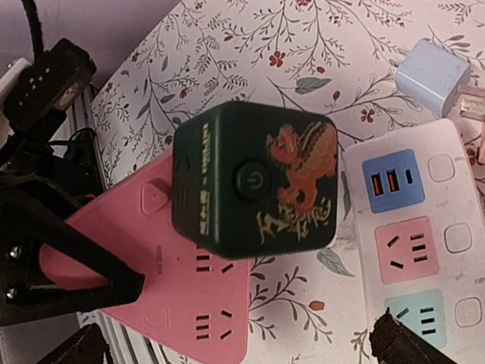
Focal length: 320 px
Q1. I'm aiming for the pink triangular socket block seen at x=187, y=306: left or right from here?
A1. left

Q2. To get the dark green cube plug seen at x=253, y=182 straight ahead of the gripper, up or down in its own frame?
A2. up

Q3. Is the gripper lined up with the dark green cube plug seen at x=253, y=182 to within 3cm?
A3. no

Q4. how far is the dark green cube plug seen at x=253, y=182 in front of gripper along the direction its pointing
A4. around 3.6cm

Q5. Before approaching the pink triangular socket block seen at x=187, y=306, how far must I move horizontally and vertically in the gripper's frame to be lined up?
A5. 2.7cm left / 4.5cm down

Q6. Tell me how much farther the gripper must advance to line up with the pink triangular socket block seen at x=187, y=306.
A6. around 5.8cm

